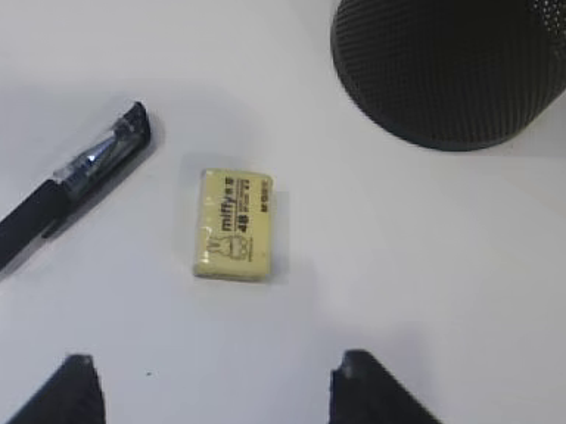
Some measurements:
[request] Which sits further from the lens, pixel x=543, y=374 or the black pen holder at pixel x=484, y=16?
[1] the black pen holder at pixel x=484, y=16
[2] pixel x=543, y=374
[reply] 2
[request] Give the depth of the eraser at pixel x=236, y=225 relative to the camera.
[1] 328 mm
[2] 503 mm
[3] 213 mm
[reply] 3
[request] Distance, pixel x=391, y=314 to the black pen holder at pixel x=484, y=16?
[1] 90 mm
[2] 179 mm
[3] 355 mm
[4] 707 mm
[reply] 1
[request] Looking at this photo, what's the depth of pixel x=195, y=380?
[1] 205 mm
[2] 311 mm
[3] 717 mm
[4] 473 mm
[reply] 1
